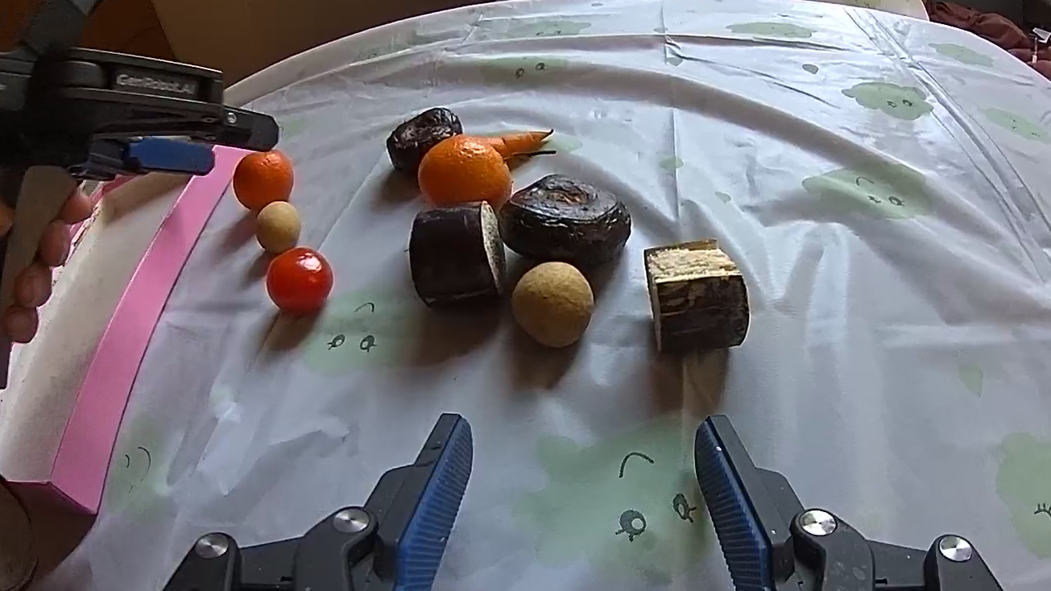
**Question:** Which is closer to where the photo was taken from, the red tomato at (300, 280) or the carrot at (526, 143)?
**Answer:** Looks like the red tomato.

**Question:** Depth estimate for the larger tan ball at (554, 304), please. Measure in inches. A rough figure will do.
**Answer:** 6 in from the camera.

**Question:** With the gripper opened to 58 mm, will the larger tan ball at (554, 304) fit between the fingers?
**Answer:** yes

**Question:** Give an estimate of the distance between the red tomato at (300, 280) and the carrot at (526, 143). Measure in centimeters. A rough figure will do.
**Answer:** Just about 13 cm.

